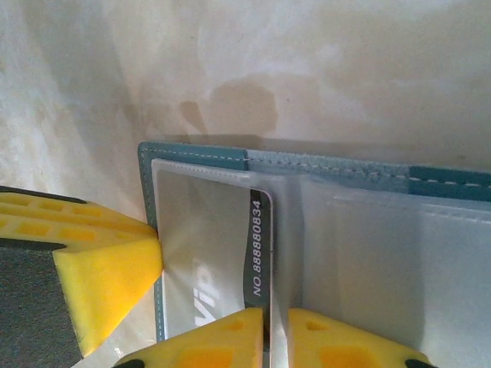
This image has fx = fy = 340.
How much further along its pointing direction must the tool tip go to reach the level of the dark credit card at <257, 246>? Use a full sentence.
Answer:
Moving straight along its axis, the tool tip reaches the level of the dark credit card at <257, 246> after 1.0 centimetres.
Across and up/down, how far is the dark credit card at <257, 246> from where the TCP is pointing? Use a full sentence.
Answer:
For a straight-on approach to the dark credit card at <257, 246>, shift the end effector 0.5 centimetres to the left and 2.0 centimetres up.
